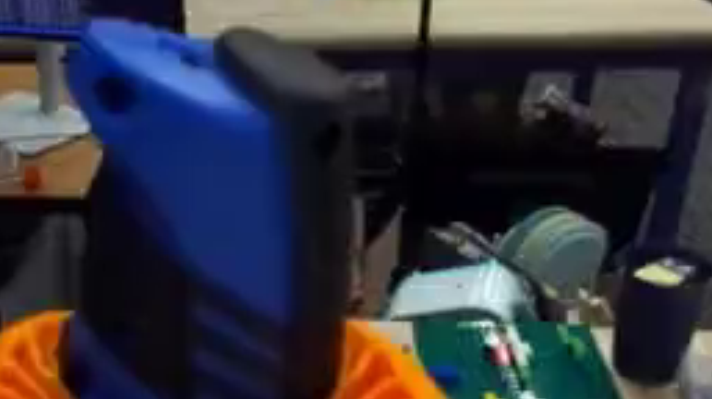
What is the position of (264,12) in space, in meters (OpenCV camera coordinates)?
(-0.226, -0.451, 2.505)

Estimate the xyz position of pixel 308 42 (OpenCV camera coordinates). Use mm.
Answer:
(-112, -350, 2338)

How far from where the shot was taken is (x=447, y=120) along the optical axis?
2.804 meters

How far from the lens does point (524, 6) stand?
2558mm

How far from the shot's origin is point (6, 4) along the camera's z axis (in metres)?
1.597

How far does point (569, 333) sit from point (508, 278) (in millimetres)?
129

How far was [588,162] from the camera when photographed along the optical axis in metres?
2.547

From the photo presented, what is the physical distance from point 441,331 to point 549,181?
1604 mm

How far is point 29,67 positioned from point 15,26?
425 mm

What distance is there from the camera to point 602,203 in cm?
251.9

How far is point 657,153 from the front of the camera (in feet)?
8.099

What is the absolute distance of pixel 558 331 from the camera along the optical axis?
95.5 centimetres

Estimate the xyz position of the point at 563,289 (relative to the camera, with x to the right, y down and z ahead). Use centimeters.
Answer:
(23.1, 10.5, 120.6)

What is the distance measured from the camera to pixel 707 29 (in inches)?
93.09

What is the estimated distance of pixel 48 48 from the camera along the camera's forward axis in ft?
5.524
